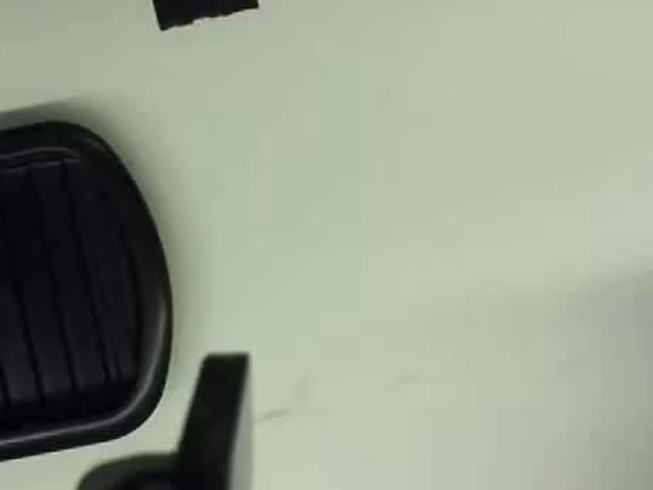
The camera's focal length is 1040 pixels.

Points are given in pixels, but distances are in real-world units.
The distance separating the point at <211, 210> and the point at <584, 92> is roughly 190 millimetres.
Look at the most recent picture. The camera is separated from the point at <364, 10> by 505 millimetres.
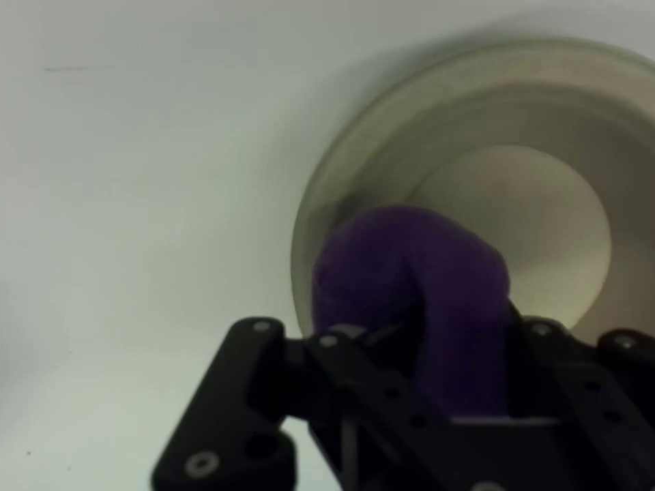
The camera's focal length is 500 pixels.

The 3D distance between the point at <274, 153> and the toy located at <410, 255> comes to 85 millimetres.
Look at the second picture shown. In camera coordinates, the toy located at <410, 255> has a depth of 145 millimetres.
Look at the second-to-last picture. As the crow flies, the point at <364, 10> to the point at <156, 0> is 101 millimetres.
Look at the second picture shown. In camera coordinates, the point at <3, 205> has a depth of 228 millimetres.
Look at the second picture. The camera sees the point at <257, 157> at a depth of 207 millimetres.
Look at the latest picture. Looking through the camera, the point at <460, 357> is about 106 millimetres away.
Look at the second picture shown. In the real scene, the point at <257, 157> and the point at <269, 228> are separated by 30 millimetres, point to point.
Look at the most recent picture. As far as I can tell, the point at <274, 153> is 205 millimetres from the camera.
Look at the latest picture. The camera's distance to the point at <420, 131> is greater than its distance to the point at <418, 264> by 32 millimetres.
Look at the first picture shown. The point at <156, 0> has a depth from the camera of 508 millimetres.
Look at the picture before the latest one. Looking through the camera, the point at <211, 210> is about 513 millimetres away.
